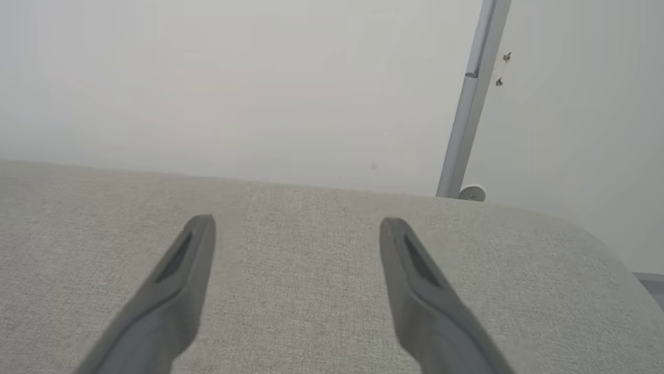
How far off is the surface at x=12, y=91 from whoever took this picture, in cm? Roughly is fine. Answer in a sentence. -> Relative to the camera, the surface at x=12, y=91 sits at a depth of 58 cm.
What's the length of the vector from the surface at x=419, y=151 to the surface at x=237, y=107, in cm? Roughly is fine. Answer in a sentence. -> The surface at x=419, y=151 and the surface at x=237, y=107 are 28 cm apart.
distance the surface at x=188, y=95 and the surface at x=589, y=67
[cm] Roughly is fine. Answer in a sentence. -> The straight-line distance between the surface at x=188, y=95 and the surface at x=589, y=67 is 61 cm.
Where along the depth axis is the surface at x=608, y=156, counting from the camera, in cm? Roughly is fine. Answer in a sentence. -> Judging by eye, the surface at x=608, y=156 is 74 cm from the camera.
